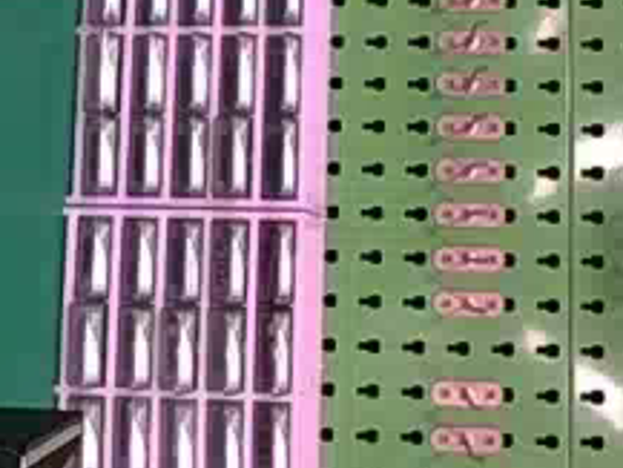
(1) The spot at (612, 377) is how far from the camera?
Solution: Around 654 mm.
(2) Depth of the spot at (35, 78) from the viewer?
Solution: About 537 mm.
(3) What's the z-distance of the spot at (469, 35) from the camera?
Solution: 684 mm from the camera.
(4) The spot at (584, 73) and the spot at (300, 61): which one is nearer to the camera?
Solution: The spot at (300, 61) is closer to the camera.
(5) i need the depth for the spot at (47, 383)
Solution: That's 568 mm.
